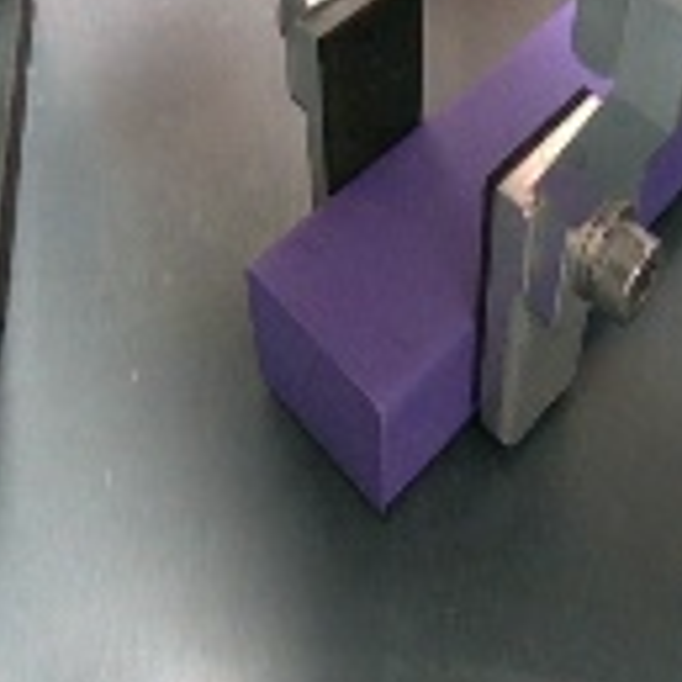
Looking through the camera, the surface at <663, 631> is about 12 cm away.
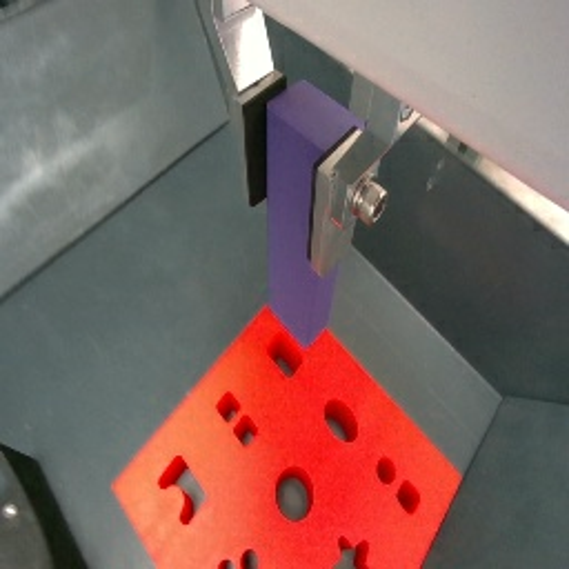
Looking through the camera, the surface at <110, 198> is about 49 cm away.
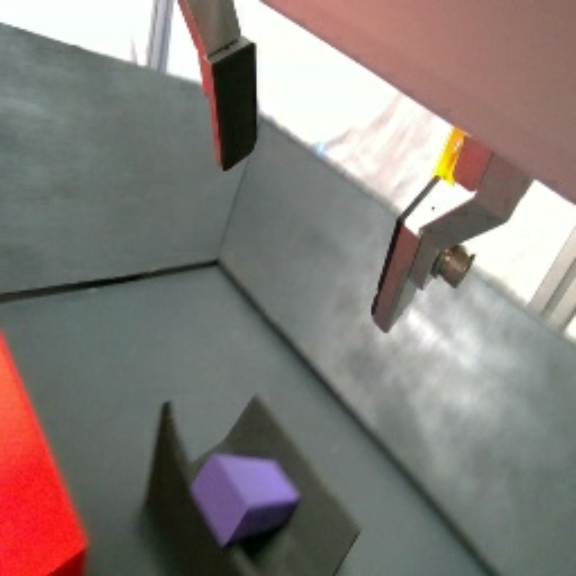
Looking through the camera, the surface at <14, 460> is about 19 cm away.
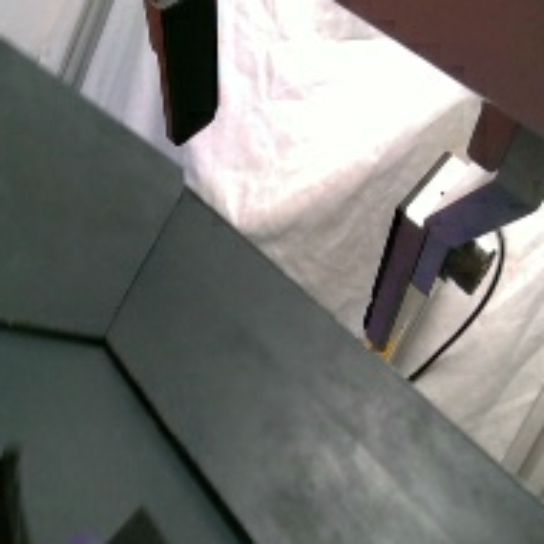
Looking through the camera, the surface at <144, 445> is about 38 cm away.
